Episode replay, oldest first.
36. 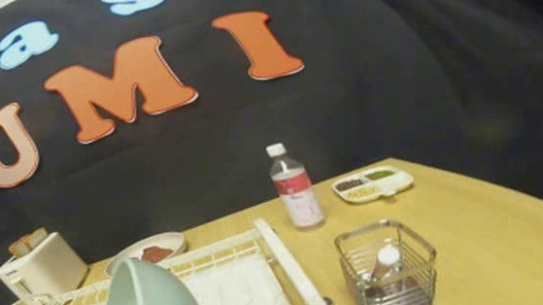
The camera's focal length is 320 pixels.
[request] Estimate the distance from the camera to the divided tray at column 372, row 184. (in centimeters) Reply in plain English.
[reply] Roughly 65.2 cm from the viewpoint.
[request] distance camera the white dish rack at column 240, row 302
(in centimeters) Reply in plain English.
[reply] Approximately 36.8 cm.
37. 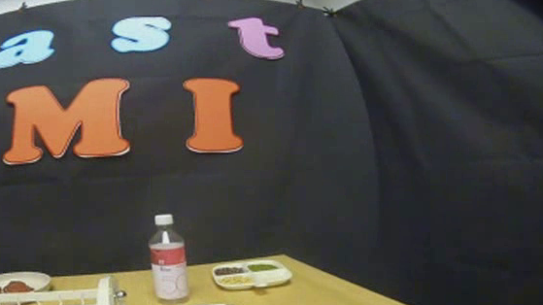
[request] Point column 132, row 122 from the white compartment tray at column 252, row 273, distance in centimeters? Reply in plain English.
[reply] It comes to 51.4 cm.
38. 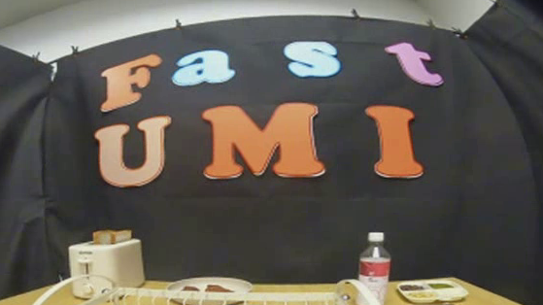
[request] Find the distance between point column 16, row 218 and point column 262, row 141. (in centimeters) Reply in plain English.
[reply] I'd say 85.7 cm.
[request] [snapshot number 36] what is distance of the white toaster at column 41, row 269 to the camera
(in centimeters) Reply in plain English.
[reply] Depth: 48.6 cm.
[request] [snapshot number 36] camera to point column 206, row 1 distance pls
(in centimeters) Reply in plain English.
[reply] Estimated at 74.3 cm.
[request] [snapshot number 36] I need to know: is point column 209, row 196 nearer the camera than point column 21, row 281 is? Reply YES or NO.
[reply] NO
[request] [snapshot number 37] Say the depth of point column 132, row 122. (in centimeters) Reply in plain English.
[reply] Around 75.8 cm.
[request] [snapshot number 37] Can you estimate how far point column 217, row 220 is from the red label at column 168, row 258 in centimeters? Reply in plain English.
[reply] About 32.7 cm apart.
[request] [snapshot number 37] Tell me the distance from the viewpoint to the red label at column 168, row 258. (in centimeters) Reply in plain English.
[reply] Depth: 46.6 cm.
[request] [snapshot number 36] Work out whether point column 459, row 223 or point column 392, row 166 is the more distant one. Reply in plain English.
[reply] Looks like point column 392, row 166.
